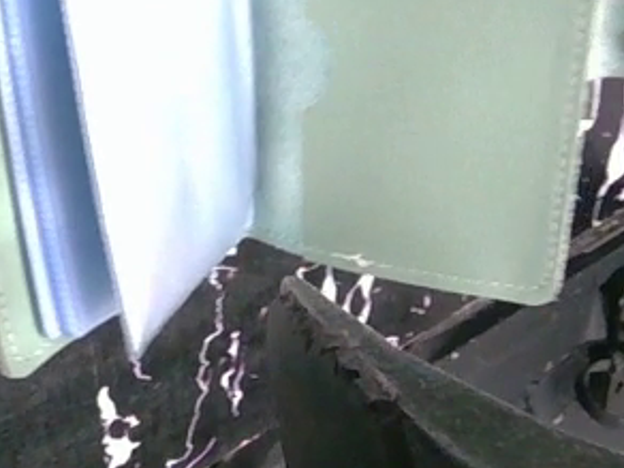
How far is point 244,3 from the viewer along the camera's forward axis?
0.686 ft

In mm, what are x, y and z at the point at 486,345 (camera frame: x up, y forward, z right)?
(-41, 370, 62)

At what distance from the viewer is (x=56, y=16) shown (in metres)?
0.171

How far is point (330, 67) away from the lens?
21.2 centimetres

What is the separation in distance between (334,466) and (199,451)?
165 mm

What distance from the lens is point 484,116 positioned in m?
0.208

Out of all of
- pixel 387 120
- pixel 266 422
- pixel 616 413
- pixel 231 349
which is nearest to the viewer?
pixel 387 120

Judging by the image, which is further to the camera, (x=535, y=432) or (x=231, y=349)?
(x=231, y=349)

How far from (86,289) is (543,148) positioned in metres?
0.101

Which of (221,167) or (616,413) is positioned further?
(616,413)

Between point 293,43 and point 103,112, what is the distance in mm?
56

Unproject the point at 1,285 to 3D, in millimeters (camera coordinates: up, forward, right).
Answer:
(-11, 185, -64)

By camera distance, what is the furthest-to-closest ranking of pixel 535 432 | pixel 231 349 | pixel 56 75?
pixel 231 349, pixel 56 75, pixel 535 432

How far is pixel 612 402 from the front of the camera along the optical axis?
1.475ft

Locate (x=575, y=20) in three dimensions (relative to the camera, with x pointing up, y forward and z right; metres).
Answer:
(0.043, 0.195, 0.051)

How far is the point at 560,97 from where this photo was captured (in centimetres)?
20.2

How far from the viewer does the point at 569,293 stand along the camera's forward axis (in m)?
0.404

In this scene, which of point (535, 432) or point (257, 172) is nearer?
point (535, 432)

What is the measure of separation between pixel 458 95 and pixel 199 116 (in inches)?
2.18

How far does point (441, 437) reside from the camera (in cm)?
8.7

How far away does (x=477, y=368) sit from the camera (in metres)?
0.373

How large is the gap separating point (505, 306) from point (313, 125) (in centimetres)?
17.5

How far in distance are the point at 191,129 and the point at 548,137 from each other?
0.075m
